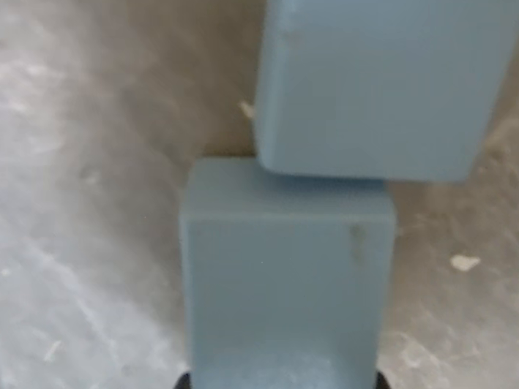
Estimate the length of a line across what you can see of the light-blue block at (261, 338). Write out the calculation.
Physical span ≈ 2.9 cm
Edge pixels: (188, 330), (376, 353)
Span in pixels = √((376 − 188)² + (353 − 330)²) = 189 px
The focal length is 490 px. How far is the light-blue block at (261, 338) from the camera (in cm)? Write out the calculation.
Depth = focal length × physical span / span in pixels = 490 × 2.9 / 189 = 7.5 cm
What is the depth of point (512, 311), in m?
0.105
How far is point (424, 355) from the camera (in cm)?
10.9
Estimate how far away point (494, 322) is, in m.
0.106
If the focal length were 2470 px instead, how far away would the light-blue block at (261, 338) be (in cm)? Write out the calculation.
Depth = focal length × physical span / span in pixels = 2470 × 2.9 / 189 = 37.9 cm
